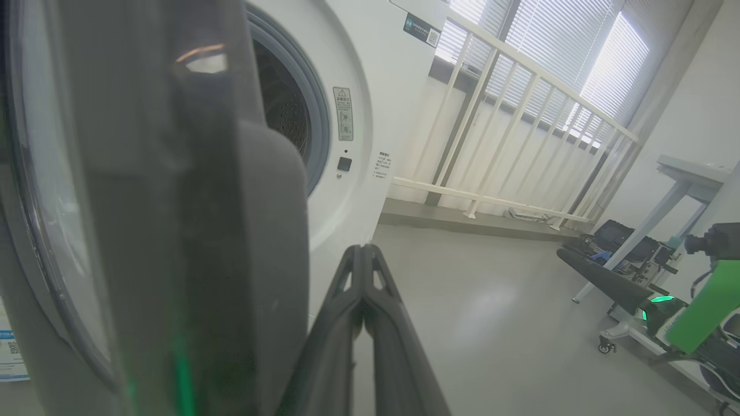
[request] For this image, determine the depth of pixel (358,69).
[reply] 0.417 m.
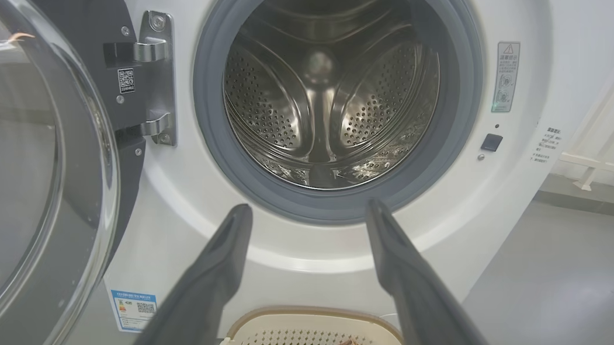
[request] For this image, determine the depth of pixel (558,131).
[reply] 0.332 m.
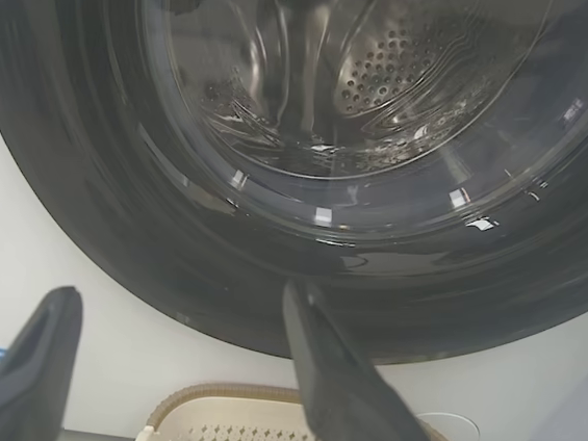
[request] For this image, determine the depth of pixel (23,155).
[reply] 0.293 m.
